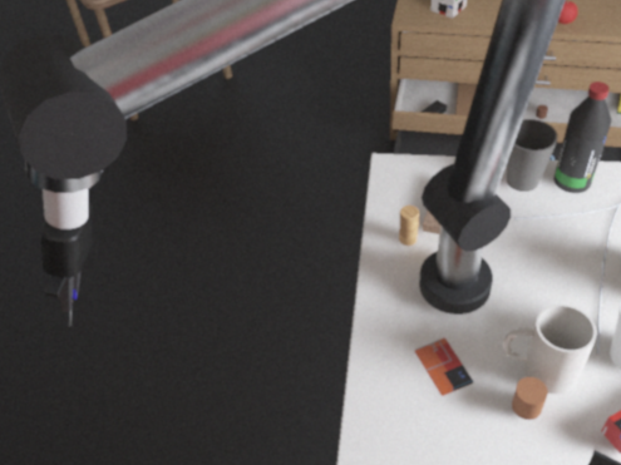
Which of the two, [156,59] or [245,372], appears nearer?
[156,59]

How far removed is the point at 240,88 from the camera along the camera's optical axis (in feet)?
8.43

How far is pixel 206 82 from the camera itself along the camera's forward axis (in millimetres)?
2609

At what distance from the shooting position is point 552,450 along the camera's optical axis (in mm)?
966

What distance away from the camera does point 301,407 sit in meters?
1.72

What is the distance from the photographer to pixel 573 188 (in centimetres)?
126.4

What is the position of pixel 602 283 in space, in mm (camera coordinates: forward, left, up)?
(1137, -464, -82)

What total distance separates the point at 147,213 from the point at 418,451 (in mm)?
1418

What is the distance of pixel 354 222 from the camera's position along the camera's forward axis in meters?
2.10

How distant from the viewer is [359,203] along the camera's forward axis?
2.15m

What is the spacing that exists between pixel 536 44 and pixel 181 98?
1.91 metres

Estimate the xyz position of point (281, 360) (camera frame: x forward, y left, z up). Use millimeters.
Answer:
(1809, 74, -326)

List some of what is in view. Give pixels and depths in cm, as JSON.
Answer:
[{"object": "cylinder", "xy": [408, 224], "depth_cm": 117.9}, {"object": "cup", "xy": [527, 162], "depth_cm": 121.9}, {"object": "mug", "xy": [553, 360], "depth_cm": 96.0}]

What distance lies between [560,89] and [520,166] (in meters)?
1.04

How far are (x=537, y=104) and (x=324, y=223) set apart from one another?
721 mm

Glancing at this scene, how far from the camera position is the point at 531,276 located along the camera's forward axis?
1160 mm
